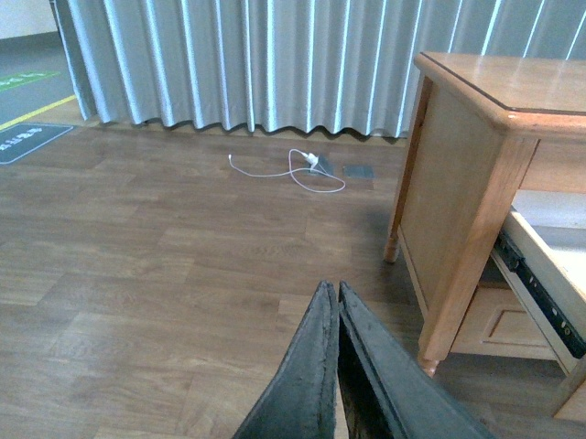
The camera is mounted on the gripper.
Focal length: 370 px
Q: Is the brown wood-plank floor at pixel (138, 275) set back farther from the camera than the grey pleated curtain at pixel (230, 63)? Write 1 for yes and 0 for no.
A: 0
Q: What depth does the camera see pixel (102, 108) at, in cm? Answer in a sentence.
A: Along the camera's viewing axis, pixel (102, 108) is 177.6 cm out.
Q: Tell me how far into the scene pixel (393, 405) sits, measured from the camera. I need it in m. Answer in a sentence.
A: From the lens, pixel (393, 405) is about 0.062 m away.
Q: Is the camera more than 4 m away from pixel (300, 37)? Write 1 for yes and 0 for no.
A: 0
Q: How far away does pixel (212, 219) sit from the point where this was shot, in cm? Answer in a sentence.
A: Pixel (212, 219) sits 114.2 cm from the camera.
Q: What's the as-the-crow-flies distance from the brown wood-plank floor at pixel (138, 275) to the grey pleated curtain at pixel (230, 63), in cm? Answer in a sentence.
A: Taking depth into account, the brown wood-plank floor at pixel (138, 275) and the grey pleated curtain at pixel (230, 63) are 110.5 cm apart.
